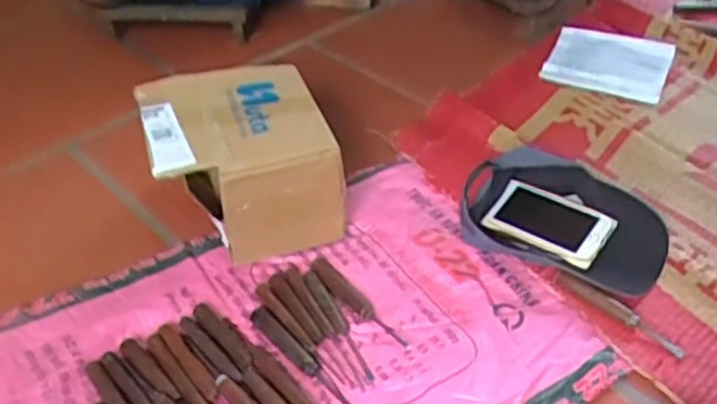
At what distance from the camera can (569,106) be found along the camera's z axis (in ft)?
3.569

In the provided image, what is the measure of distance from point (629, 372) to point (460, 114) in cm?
43.0

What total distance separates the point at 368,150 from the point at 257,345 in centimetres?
39.8

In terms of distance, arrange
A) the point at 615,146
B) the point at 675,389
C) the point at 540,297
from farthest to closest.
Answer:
1. the point at 615,146
2. the point at 540,297
3. the point at 675,389

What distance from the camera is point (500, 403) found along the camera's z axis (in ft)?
2.456

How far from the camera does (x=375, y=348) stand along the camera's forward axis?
0.810 meters

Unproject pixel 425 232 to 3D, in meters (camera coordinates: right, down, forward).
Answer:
(0.088, 0.039, 0.934)

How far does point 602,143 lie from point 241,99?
567 mm

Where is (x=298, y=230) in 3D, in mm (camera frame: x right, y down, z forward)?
(-74, 35, 887)

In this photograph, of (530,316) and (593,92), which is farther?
(593,92)

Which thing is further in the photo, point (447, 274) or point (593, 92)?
point (593, 92)

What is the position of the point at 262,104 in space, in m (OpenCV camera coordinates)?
(-0.119, -0.121, 0.887)

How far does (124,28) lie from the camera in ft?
4.313

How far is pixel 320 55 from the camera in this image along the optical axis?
1.211 meters

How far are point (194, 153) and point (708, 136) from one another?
78.2 cm

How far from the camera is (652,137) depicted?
1.085 meters

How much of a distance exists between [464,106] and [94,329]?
58.3 cm

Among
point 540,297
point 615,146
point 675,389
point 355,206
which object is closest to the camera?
point 675,389

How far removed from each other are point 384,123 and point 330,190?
1.186 ft

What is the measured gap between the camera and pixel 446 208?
3.215 ft

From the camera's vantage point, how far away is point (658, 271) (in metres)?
0.893

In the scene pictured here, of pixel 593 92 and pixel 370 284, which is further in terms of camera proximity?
pixel 593 92

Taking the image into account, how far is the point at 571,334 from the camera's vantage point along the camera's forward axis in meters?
0.822
